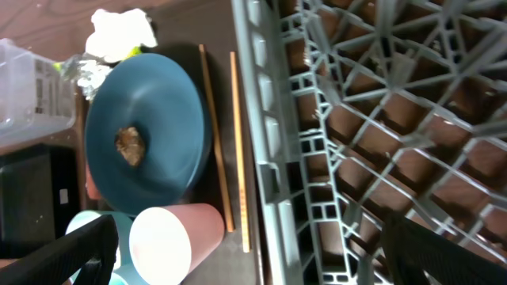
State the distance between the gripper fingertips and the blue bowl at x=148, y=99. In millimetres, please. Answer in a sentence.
It's 324 millimeters.
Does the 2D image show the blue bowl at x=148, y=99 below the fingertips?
No.
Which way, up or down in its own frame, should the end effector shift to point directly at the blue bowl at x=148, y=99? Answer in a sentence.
The gripper should go down.
